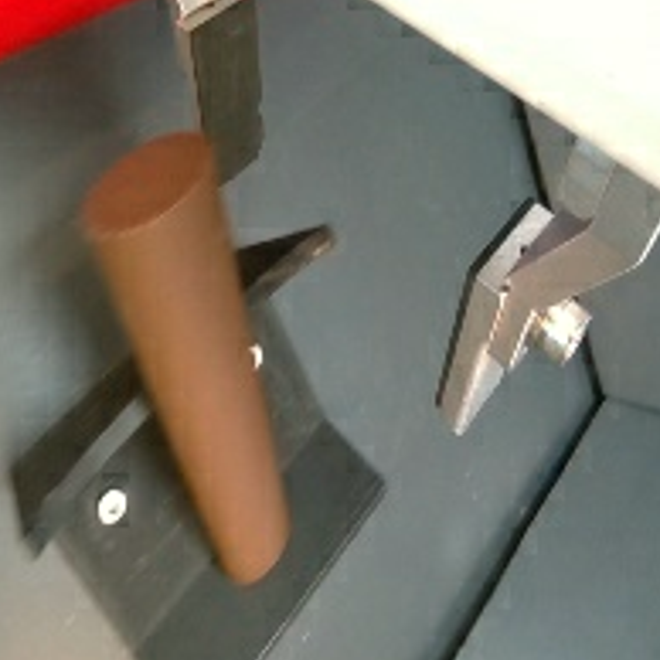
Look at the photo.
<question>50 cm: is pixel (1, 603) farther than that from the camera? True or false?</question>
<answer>False</answer>
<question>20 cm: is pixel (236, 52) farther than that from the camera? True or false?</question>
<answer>False</answer>
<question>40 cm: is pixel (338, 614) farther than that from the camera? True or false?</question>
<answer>False</answer>
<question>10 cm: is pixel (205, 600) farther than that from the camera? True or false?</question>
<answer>True</answer>
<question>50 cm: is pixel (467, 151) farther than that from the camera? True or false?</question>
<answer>False</answer>
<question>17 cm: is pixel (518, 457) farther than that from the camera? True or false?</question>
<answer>True</answer>
